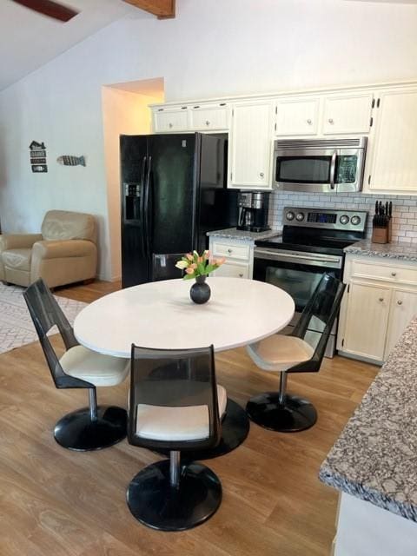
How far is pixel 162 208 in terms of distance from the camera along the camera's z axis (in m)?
3.92

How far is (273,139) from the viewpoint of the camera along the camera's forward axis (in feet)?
11.7

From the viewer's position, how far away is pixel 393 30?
10.4ft

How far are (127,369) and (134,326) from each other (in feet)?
1.15

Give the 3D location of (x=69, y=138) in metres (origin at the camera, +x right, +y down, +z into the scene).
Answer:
(-1.88, -1.89, 5.47)

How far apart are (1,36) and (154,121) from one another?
2050 millimetres

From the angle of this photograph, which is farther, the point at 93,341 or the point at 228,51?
the point at 228,51

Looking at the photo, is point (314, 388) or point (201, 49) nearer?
point (314, 388)

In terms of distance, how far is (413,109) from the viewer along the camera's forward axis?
2916 mm

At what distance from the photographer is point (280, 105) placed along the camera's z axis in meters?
3.45

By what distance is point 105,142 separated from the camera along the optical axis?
5.14 meters

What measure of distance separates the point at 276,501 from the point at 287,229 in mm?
2560

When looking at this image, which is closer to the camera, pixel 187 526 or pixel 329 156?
pixel 187 526

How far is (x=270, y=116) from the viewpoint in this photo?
3529 mm

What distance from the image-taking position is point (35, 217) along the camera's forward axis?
621 centimetres

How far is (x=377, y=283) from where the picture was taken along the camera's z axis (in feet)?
9.95

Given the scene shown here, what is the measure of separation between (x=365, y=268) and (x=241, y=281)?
1.02 meters

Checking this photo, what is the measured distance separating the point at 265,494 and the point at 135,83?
4639 mm

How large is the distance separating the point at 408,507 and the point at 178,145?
138 inches

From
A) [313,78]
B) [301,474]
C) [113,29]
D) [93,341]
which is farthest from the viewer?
[113,29]

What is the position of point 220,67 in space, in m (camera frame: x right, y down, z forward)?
(0.12, -2.14, 4.09)

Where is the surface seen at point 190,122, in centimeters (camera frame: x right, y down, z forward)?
(-18, -155, 404)

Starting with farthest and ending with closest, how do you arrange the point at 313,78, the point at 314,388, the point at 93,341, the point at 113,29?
the point at 113,29, the point at 313,78, the point at 314,388, the point at 93,341
